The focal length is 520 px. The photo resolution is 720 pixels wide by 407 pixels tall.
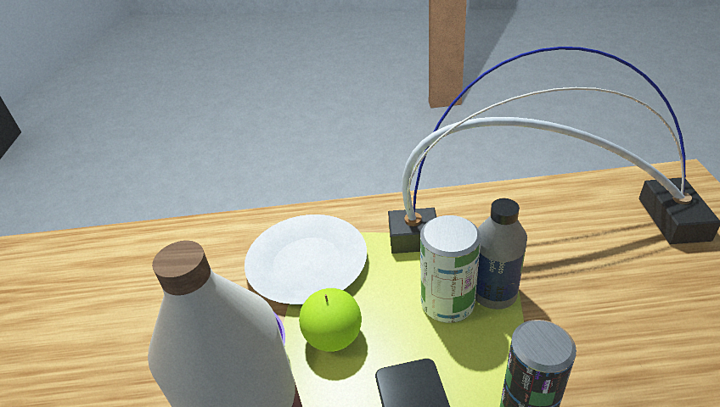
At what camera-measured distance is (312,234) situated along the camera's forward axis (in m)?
0.761

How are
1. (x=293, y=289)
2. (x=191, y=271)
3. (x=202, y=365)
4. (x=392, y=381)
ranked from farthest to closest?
(x=293, y=289)
(x=392, y=381)
(x=202, y=365)
(x=191, y=271)

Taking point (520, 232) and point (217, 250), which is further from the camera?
point (217, 250)

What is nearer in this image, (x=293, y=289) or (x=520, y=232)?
(x=520, y=232)

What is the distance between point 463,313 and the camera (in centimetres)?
61.9

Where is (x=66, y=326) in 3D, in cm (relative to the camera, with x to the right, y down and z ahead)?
(-38.0, 16.0, 67.7)

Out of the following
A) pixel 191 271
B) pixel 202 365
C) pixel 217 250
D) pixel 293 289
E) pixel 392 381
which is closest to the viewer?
pixel 191 271

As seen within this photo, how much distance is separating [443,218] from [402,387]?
0.190m

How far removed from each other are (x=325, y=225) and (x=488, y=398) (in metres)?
0.330

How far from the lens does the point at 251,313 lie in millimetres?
343

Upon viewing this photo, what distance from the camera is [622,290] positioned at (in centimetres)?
64.8

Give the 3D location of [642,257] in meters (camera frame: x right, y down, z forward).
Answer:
(0.370, 0.071, 0.686)

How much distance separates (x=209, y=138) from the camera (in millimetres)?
2749

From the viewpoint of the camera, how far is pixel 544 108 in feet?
8.856

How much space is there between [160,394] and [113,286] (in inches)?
8.08

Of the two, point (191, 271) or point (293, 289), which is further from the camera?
point (293, 289)

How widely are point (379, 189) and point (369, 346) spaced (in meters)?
1.709

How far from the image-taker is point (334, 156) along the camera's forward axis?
99.61 inches

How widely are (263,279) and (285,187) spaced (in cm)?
169.9

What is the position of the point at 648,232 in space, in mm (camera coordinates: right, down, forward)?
(396, 40, 719)

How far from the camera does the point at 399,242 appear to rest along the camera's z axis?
0.711m

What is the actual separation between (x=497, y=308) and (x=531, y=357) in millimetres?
204

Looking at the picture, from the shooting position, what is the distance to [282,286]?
689mm
